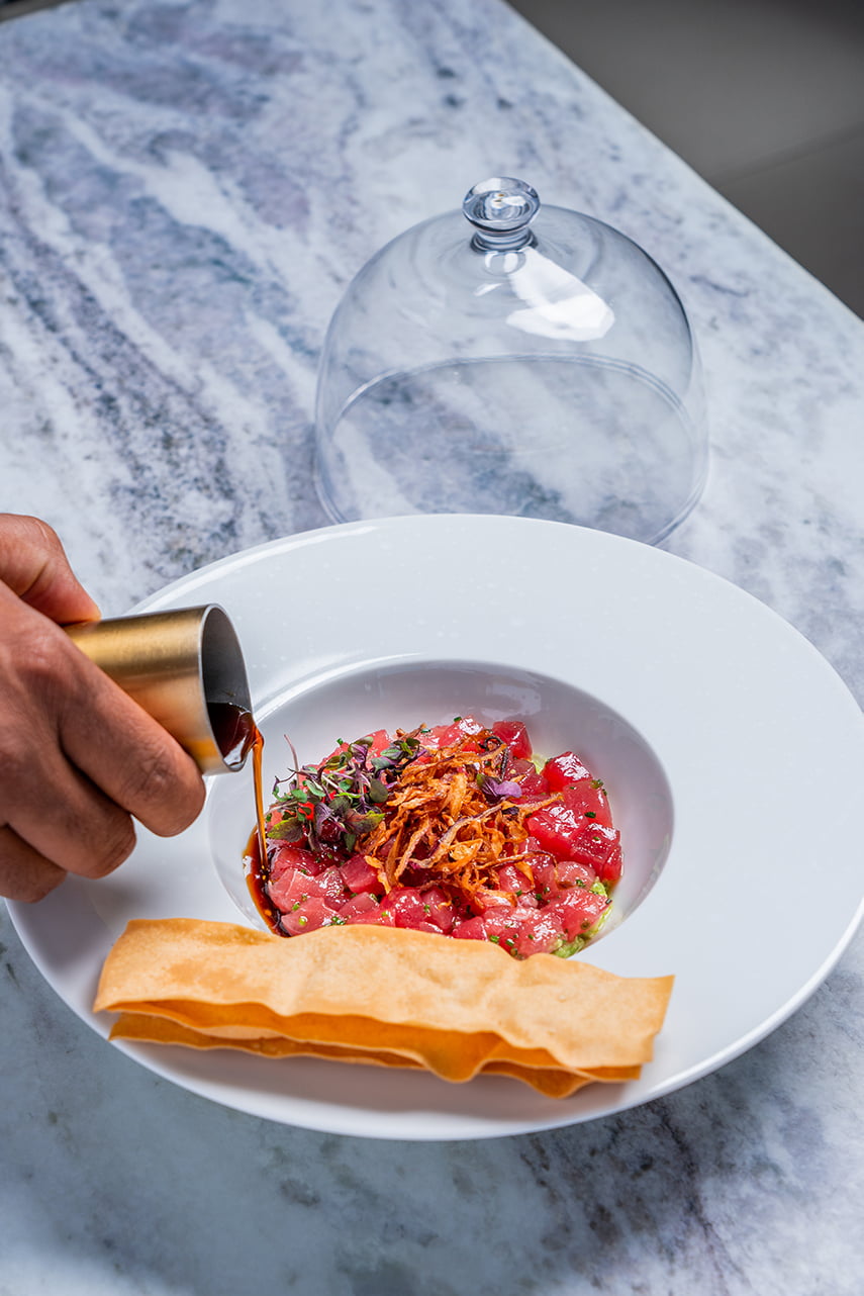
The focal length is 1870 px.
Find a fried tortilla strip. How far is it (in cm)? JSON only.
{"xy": [382, 1001], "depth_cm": 50.0}
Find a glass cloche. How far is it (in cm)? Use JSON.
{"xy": [510, 375], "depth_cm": 71.9}
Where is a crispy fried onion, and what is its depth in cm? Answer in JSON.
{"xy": [453, 821], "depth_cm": 59.2}
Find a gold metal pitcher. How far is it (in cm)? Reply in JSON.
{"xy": [180, 676], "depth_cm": 52.5}
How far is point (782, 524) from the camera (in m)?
0.71
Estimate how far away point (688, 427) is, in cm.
72.8
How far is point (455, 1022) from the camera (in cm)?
49.2
